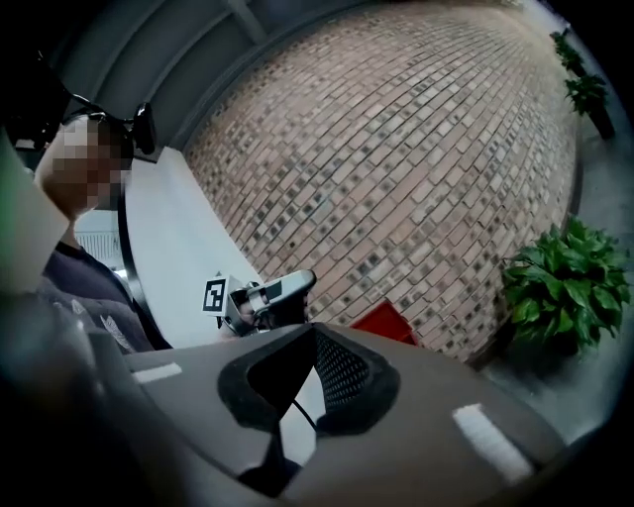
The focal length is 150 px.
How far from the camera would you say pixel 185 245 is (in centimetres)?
67.9

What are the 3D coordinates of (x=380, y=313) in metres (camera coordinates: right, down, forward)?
(0.296, 0.285, 0.619)

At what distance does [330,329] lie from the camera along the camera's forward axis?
3.81 inches

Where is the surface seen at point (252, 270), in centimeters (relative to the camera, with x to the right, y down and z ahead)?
(-35.1, 11.2, 78.7)

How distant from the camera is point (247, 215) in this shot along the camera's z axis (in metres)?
0.790

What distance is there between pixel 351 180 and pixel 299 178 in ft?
0.814

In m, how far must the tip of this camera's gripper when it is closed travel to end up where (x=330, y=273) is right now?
0.578

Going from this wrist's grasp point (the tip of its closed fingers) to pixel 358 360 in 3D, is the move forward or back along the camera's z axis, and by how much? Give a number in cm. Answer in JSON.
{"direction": "back", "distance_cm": 4.6}

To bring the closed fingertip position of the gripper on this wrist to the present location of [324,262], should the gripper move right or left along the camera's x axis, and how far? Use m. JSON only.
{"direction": "right", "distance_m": 0.047}

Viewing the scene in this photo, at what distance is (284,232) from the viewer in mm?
729

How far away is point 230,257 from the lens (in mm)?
768

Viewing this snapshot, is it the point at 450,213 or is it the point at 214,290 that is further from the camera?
the point at 450,213

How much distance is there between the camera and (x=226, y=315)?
0.193 m

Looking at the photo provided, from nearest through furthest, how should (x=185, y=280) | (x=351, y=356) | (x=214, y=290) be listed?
1. (x=351, y=356)
2. (x=214, y=290)
3. (x=185, y=280)

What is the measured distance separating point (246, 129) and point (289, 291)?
109.9cm

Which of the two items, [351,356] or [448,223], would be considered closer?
[351,356]

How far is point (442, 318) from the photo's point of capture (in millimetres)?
538

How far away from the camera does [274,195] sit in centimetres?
73.1

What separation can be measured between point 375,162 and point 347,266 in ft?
1.587

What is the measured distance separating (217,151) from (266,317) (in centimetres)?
121.8

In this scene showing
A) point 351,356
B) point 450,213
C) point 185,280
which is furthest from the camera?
point 185,280

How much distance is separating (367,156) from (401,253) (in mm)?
456

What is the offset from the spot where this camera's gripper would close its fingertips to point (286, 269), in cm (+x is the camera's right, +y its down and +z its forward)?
(-13.8, 4.4, 63.5)

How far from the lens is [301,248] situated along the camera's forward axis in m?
0.710

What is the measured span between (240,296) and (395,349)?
0.705 ft

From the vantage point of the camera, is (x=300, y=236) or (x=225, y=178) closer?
(x=300, y=236)

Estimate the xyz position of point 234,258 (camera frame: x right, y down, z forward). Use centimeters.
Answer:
(-45.4, 4.6, 77.5)
